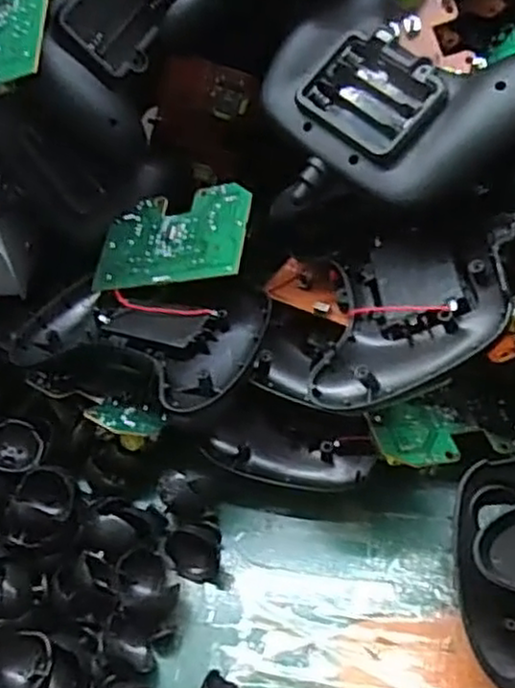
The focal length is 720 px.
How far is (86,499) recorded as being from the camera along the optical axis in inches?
13.67

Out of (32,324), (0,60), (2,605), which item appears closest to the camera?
(2,605)

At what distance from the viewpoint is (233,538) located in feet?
1.119

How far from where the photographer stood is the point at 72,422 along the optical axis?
14.24 inches

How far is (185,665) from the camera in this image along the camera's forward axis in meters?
0.305

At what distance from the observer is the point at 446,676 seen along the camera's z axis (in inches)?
11.66

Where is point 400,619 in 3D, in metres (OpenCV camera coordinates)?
(0.062, 0.119, 0.311)

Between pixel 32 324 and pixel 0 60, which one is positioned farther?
pixel 32 324

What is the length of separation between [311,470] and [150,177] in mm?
195

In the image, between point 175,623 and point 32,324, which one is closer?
point 175,623

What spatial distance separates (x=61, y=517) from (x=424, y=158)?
22.3 cm

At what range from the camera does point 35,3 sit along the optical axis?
0.335 meters

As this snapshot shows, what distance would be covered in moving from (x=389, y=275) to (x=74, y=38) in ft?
0.645

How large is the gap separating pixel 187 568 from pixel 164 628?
0.027 meters

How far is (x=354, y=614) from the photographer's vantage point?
12.36 inches

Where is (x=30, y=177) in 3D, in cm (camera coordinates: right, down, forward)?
(-12.3, -8.9, 38.9)

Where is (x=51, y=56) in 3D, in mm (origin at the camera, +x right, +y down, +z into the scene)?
(-103, -144, 360)

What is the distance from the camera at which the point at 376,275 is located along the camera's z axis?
0.332m

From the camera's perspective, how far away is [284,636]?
1.015 feet

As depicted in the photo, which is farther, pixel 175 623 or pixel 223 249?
pixel 223 249

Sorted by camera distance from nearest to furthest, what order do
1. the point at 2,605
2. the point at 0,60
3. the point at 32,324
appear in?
the point at 2,605, the point at 0,60, the point at 32,324

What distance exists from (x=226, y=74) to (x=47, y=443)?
0.224 m

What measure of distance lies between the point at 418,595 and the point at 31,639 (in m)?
0.165
